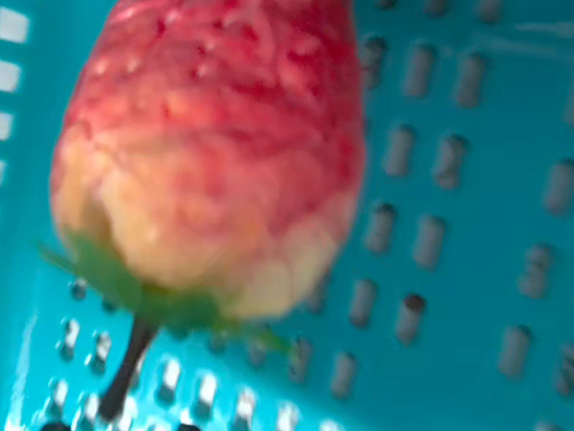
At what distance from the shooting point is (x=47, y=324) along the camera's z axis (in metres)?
0.13

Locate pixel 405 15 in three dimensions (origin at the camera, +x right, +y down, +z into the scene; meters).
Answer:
(0.022, -0.037, 0.112)

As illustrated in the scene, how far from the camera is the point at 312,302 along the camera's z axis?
12.1 cm

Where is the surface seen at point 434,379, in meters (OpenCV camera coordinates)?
(0.026, 0.029, 0.122)

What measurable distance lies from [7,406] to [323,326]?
8.3cm

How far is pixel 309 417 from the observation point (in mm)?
125

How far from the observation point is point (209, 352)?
124 millimetres

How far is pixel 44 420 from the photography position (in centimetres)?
12.9

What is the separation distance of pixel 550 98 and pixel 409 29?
0.03 m

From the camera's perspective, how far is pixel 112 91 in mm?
77

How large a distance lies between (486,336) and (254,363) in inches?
1.76

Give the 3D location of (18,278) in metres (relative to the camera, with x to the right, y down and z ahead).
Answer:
(-0.067, 0.016, 0.122)

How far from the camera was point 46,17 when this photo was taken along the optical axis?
4.33 inches

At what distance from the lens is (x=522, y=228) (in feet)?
0.39

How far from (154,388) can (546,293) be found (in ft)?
0.26

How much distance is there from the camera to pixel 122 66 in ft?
0.26

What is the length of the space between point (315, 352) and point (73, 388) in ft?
0.19

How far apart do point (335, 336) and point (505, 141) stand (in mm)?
48
